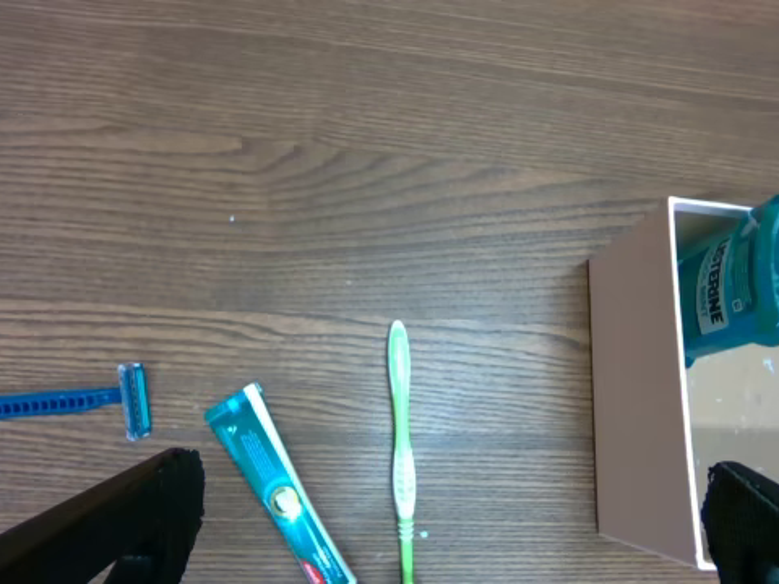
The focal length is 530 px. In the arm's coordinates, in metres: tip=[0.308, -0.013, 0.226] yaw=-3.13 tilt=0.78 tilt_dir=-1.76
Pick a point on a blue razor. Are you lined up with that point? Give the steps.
Blue razor: at (68, 399)
Going straight down, the gripper lands at: (372, 464)
Gap right in the image ≈ -0.170 m
Gap up in the image ≈ 0.032 m
Image right, in the arm's axes = (cos(yaw), sin(yaw)) = (cos(-3.13), sin(-3.13)) = (-1.000, -0.012)
Image up, in the arm's axes = (-sin(yaw), cos(yaw)) = (0.012, -1.000)
Move = gap right * image right + gap up * image up = -0.170 * (-1.000, -0.012) + 0.032 * (0.012, -1.000) = (0.170, -0.030) m
Goal = tip + move = (0.308, -0.013) + (0.170, -0.030) = (0.478, -0.043) m
Distance to move = sqrt(0.170^2 + (-0.030)^2) = 0.173 m
Lined up (within 0.02 m)? 0.173 >= 0.02, so no
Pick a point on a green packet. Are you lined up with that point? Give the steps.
Green packet: at (239, 419)
Going straight down, the gripper lands at: (372, 464)
Gap right in the image ≈ -0.078 m
Gap up in the image ≈ 0.024 m
Image right, in the arm's axes = (cos(yaw), sin(yaw)) = (cos(-3.13), sin(-3.13)) = (-1.000, -0.012)
Image up, in the arm's axes = (-sin(yaw), cos(yaw)) = (0.012, -1.000)
Move = gap right * image right + gap up * image up = -0.078 * (-1.000, -0.012) + 0.024 * (0.012, -1.000) = (0.078, -0.023) m
Goal = tip + move = (0.308, -0.013) + (0.078, -0.023) = (0.386, -0.036) m
Distance to move = sqrt(0.078^2 + (-0.023)^2) = 0.081 m
Lined up (within 0.02 m)? 0.081 >= 0.02, so no
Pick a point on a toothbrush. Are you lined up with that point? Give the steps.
Toothbrush: at (404, 476)
Going straight down, the gripper lands at: (372, 464)
Gap right in the image ≈ 0.019 m
Gap up in the image ≈ -0.006 m
Image right, in the arm's axes = (cos(yaw), sin(yaw)) = (cos(-3.13), sin(-3.13)) = (-1.000, -0.012)
Image up, in the arm's axes = (-sin(yaw), cos(yaw)) = (0.012, -1.000)
Move = gap right * image right + gap up * image up = 0.019 * (-1.000, -0.012) + (-0.006) * (0.012, -1.000) = (-0.019, 0.006) m
Goal = tip + move = (0.308, -0.013) + (-0.019, 0.006) = (0.289, -0.007) m
Distance to move = sqrt((-0.019)^2 + 0.006^2) = 0.01992 m
Lined up (within 0.02 m)? 0.01992 < 0.02, so yes
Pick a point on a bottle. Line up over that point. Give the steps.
Bottle: at (758, 274)
Going straight down, the gripper lands at: (372, 464)
Gap right in the image ≈ 0.175 m
Gap up in the image ≈ 0.090 m
Image right, in the arm's axes = (cos(yaw), sin(yaw)) = (cos(-3.13), sin(-3.13)) = (-1.000, -0.012)
Image up, in the arm's axes = (-sin(yaw), cos(yaw)) = (0.012, -1.000)
Move = gap right * image right + gap up * image up = 0.175 * (-1.000, -0.012) + 0.090 * (0.012, -1.000) = (-0.174, -0.092) m
Goal = tip + move = (0.308, -0.013) + (-0.174, -0.092) = (0.134, -0.105) m
Distance to move = sqrt((-0.174)^2 + (-0.092)^2) = 0.197 m
Lined up to begin with (within 0.02 m)? 0.197 >= 0.02, so no
